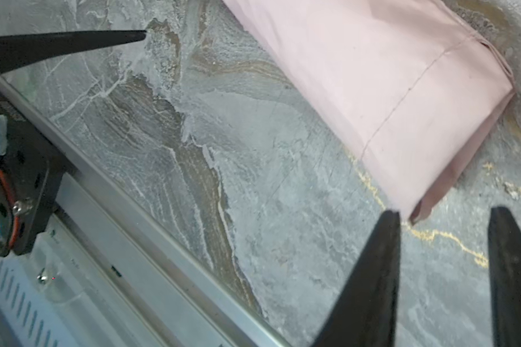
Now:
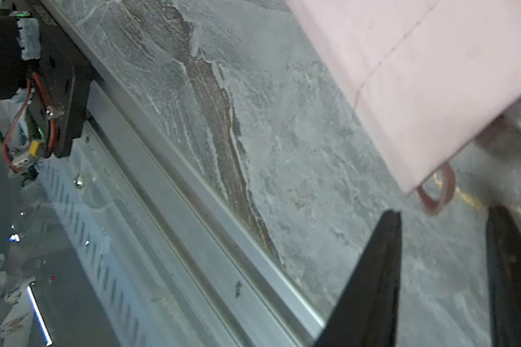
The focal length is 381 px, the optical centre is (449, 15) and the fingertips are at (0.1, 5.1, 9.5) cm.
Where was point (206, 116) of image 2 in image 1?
[194, 194]
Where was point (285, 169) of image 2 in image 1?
[270, 232]
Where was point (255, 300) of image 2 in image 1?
out of view
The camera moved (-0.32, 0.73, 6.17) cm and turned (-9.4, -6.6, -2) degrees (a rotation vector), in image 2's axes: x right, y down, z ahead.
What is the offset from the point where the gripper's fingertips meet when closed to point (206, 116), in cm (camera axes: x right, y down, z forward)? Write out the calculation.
Same point in image 1: (194, 194)
Lens distortion: small
With the camera's turn undone = (194, 194) rotated by (9.4, 6.6, 2) degrees = (261, 107)
Shift in x = 261 - 206 = 55 px
Pixels from centre = 261 - 449 = -188 px
Depth = (focal length * move right - pixels from centre * move ahead) / shift = (381 * (-0.32) - (-188) * 6.17) / 55 = (-121.92 - (-1159.96)) / 55 = 1038.04 / 55 = 18.9 cm
Right of the camera: about -12.0 cm
Down from the camera: about 4.7 cm
From the fingertips = (right, down, depth) - fingertips = (-12.0, 4.7, 18.9) - (0.1, 5.1, 9.5) = (-12.1, -0.4, 9.4) cm
Between the fingers? no
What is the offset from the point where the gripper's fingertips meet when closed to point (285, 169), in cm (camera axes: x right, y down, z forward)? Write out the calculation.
Same point in image 1: (270, 232)
Lens distortion: small
With the camera's turn undone = (270, 232) rotated by (9.4, 6.6, 2) degrees = (326, 144)
Shift in x = 326 - 285 = 41 px
Pixels from centre = 326 - 449 = -123 px
Depth = (focal length * move right - pixels from centre * move ahead) / shift = (381 * (-0.32) - (-123) * 6.17) / 41 = (-121.92 - (-758.91)) / 41 = 636.99 / 41 = 15.5 cm
Right of the camera: about -6.6 cm
Down from the camera: about 5.9 cm
From the fingertips = (right, down, depth) - fingertips = (-6.6, 5.9, 15.5) - (0.1, 5.1, 9.5) = (-6.7, 0.8, 6.0) cm
Between the fingers? no
